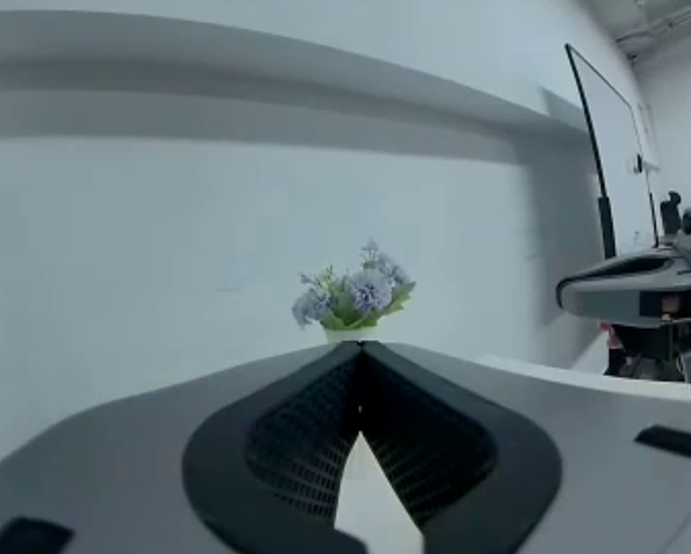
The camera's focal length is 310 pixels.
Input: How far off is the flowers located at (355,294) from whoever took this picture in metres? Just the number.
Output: 0.409
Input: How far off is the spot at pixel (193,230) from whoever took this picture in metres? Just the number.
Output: 0.545
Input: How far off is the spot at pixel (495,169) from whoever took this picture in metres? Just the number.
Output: 1.020
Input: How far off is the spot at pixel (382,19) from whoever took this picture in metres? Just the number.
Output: 0.531
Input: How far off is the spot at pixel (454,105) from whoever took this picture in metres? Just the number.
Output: 0.813
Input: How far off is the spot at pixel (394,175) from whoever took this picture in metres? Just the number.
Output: 0.776
